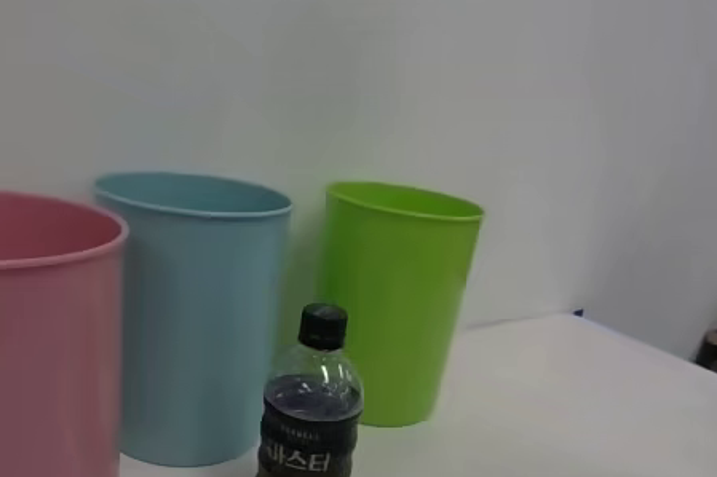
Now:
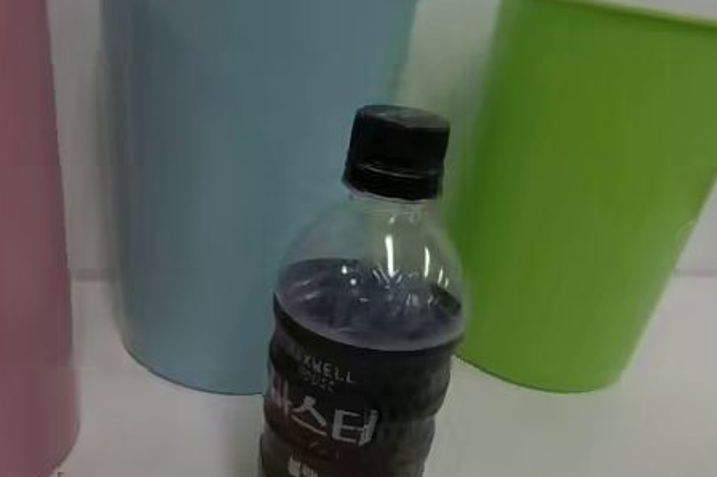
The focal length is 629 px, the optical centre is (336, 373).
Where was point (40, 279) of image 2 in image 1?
[117, 413]
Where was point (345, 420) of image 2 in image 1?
[316, 459]
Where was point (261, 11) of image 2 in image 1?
[216, 244]
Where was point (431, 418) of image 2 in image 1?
[352, 453]
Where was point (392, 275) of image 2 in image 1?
[328, 384]
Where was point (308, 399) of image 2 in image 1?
[296, 452]
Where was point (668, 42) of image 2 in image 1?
[426, 227]
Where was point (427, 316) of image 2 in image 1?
[349, 402]
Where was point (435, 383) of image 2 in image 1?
[352, 435]
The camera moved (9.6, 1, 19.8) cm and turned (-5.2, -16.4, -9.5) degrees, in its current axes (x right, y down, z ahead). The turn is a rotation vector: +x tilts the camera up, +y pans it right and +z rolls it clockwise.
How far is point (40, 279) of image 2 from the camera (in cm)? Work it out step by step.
Match in image 1: (117, 413)
Lens distortion: small
Corrected for the turn = (117, 413) rotated by (5.2, 16.4, 9.5) degrees = (306, 335)
Disparity in x = 306 − 40 = 266 px
Pixels from centre = 306 − 336 = -30 px
Depth = (focal length × move right − pixels from centre × move ahead) / disparity = (629 × 9.6 − (-30) × 19.8) / 266 = (6038.4 − (-594)) / 266 = 6632.4 / 266 = 24.9 cm
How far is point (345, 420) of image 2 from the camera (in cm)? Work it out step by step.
Match in image 1: (316, 459)
Lens distortion: small
Corrected for the turn = (316, 459) rotated by (5.2, 16.4, 9.5) degrees = (489, 414)
Disparity in x = 489 − 345 = 144 px
Pixels from centre = 489 − 336 = 153 px
Depth = (focal length × move right − pixels from centre × move ahead) / disparity = (629 × 9.6 − 153 × 19.8) / 144 = (6038.4 − 3029.4) / 144 = 3009 / 144 = 20.9 cm
